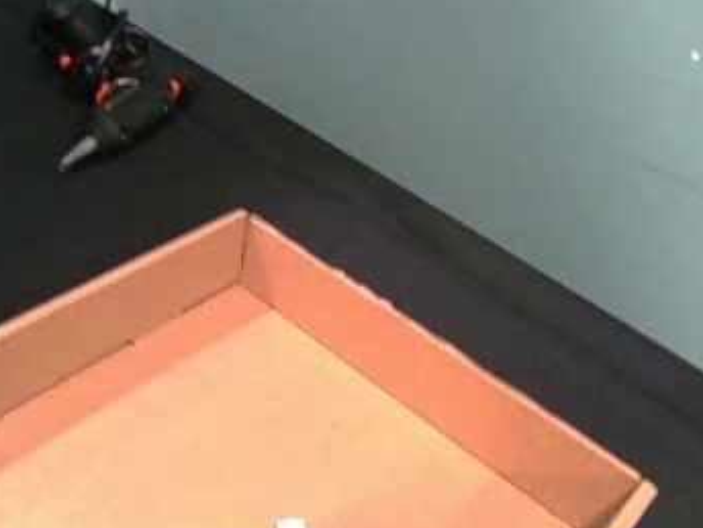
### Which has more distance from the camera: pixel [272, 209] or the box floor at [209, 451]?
Pixel [272, 209]

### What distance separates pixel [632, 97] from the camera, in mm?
660 millimeters

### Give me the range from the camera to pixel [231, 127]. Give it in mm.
497 millimeters

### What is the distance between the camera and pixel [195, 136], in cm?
48.1 centimeters

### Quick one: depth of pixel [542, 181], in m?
0.741 meters

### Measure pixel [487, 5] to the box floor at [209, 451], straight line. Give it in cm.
53.0 centimeters

